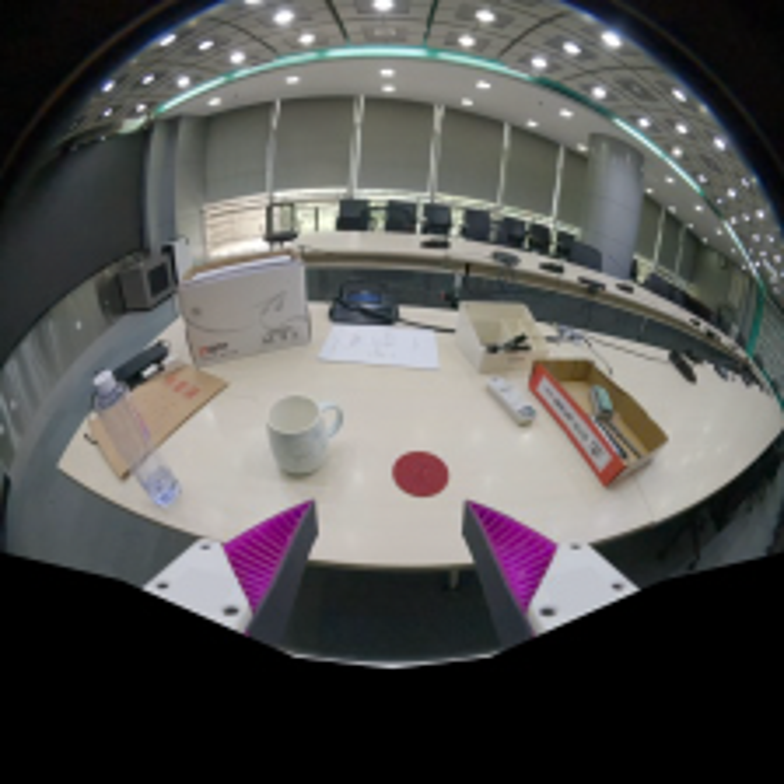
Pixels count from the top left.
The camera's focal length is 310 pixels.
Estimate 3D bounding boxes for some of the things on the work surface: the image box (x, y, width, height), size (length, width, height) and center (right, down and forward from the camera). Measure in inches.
white mug: [266, 396, 77, 80]; [4.5, 3.6, 3.9]; [-5.3, 3.0, 17.5] in

